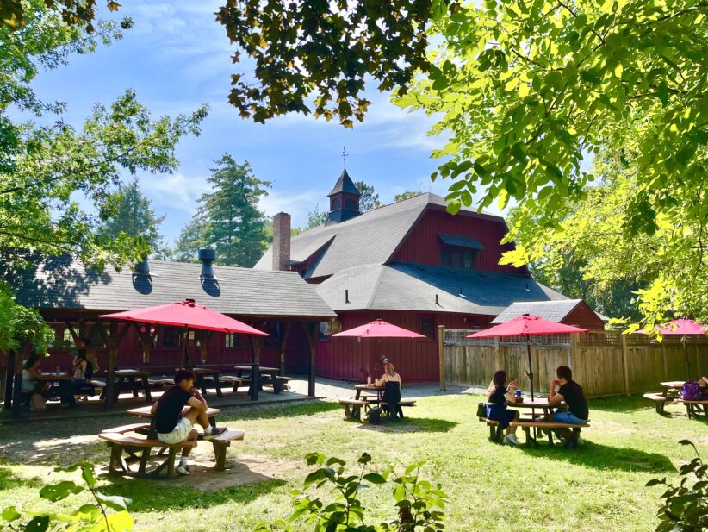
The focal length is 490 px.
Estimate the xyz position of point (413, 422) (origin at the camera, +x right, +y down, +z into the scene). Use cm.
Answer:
(149, 389, 1222)

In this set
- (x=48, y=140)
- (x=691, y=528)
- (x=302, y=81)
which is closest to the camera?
(x=691, y=528)

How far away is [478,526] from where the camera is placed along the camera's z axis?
543 cm

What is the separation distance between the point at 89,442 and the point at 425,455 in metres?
6.66

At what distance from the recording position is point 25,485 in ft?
22.4

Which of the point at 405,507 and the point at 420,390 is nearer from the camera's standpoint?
the point at 405,507

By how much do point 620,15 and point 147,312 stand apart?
9983mm

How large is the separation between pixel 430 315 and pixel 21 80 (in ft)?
54.4

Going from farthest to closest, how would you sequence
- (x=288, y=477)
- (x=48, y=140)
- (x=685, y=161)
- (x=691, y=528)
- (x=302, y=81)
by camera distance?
(x=48, y=140) > (x=288, y=477) > (x=302, y=81) > (x=685, y=161) > (x=691, y=528)

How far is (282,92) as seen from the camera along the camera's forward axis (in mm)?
3912

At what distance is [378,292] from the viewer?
21281 millimetres

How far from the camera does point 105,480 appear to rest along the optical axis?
7.12 metres

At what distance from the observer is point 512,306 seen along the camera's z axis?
19.0m

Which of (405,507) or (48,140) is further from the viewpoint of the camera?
(48,140)

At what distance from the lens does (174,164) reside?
1373 cm

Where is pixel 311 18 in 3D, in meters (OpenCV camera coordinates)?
(-0.31, -1.80, 3.57)

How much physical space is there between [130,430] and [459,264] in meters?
21.6

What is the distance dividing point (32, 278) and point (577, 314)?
17.8 metres

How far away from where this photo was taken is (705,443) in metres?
9.70

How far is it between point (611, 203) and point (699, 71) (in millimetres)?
6870

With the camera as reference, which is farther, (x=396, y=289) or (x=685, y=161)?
(x=396, y=289)

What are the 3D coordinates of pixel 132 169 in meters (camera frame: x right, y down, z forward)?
(-5.98, -2.60, 13.21)

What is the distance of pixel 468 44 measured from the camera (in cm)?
406
